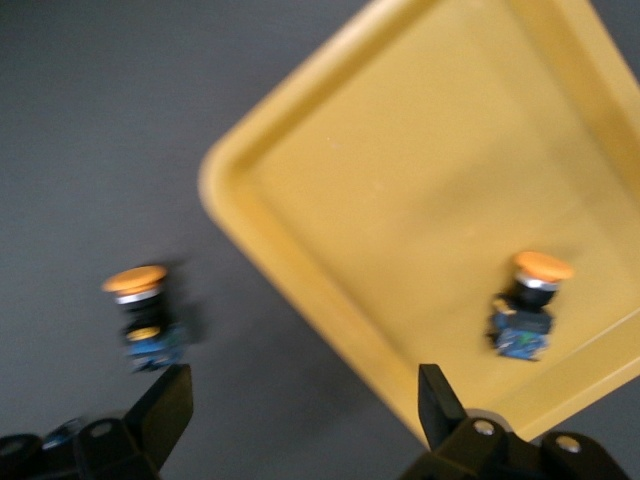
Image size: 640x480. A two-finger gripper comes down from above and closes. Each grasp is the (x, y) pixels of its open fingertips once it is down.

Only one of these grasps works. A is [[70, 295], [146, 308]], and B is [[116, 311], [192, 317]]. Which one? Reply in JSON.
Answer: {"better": "B", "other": "finger_hits_object"}

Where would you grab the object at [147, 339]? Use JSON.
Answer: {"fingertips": [[125, 319], [180, 314]]}

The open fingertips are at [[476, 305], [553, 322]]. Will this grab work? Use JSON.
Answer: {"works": true}

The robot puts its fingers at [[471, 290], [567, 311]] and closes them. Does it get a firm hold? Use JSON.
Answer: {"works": true}

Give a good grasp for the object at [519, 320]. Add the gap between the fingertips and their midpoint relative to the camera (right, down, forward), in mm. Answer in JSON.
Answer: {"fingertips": [[483, 296], [553, 306]], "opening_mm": 57, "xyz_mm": [154, 47, 303]}

